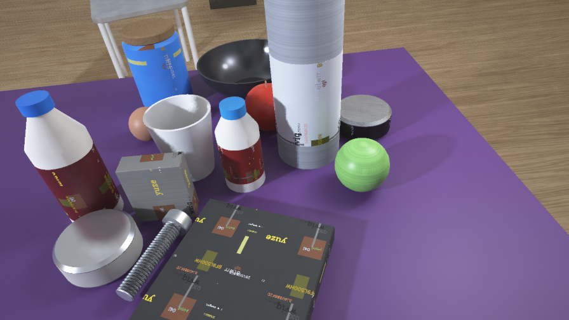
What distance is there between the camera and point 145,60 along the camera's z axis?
574 mm

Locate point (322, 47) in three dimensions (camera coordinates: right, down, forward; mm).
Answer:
(41, -120, 394)

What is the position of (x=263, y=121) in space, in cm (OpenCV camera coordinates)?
(-3.1, -5.7, 54.1)

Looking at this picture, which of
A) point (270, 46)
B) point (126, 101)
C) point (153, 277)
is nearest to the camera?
point (153, 277)

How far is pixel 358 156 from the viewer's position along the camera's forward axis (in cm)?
42.3

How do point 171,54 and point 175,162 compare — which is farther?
point 171,54

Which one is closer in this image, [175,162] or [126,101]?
[175,162]

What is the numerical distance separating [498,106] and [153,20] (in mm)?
1636

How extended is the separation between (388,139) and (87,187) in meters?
0.40

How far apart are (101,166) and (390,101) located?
1.471 ft

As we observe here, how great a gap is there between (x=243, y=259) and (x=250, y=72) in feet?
1.45

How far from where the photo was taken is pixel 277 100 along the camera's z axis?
457mm

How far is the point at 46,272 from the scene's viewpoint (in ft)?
1.32

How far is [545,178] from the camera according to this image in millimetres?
1338

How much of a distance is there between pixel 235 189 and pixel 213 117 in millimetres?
190

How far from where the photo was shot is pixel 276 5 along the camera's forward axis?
14.69 inches

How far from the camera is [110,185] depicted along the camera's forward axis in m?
0.44

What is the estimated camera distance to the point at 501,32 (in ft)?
7.61

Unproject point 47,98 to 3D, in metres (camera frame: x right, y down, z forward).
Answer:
(-0.234, -0.061, 0.362)

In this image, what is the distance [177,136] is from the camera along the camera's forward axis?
436 mm

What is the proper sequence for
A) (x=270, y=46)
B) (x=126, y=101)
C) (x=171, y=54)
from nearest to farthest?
(x=270, y=46)
(x=171, y=54)
(x=126, y=101)

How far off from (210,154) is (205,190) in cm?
4.8
